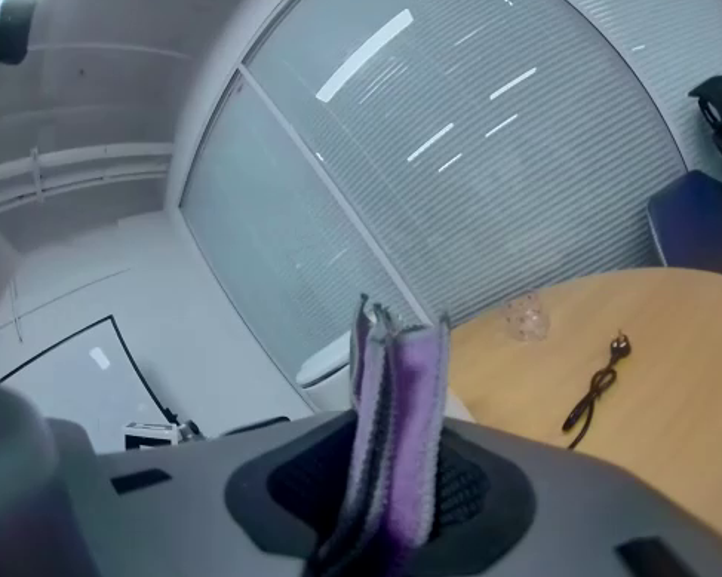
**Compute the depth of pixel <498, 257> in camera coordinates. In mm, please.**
621 millimeters.

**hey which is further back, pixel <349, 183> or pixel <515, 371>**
Pixel <349, 183>.

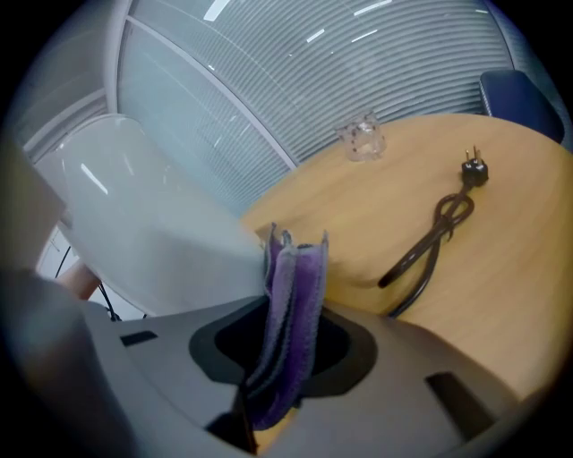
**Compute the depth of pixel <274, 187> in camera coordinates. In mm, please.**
601 millimeters.

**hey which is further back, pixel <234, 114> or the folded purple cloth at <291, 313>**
Pixel <234, 114>.

